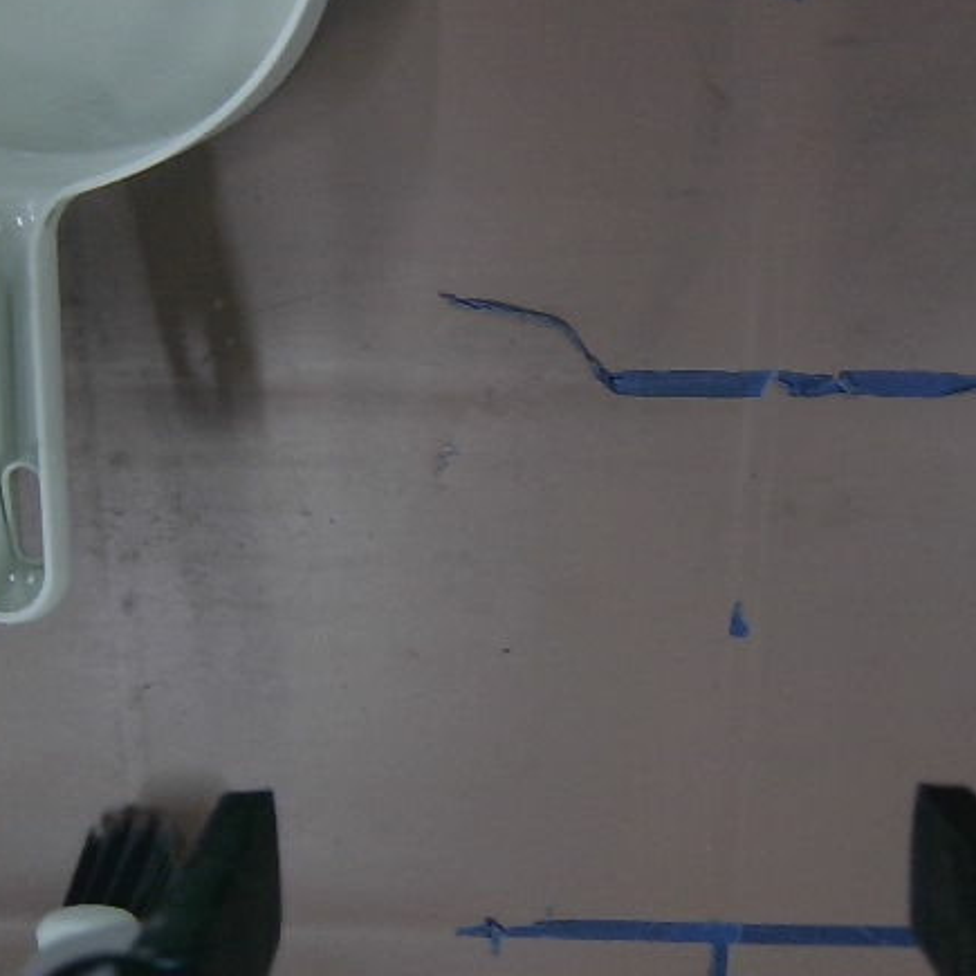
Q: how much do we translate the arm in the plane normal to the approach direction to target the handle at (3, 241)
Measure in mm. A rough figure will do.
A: 169 mm left / 100 mm up
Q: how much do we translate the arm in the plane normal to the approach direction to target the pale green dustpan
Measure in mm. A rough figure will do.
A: 192 mm left / 168 mm up
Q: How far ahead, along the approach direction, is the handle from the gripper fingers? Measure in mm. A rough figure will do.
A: 172 mm
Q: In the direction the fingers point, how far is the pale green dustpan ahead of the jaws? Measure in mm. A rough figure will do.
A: 225 mm
